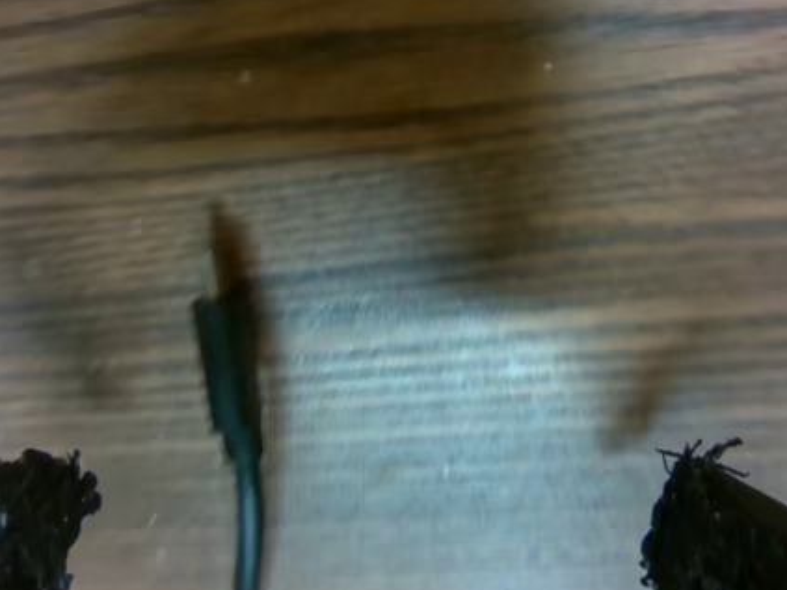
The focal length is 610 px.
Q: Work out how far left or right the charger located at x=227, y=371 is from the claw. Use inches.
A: 0.9 in to the left.
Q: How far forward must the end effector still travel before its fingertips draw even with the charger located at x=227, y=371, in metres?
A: 0.012 m.
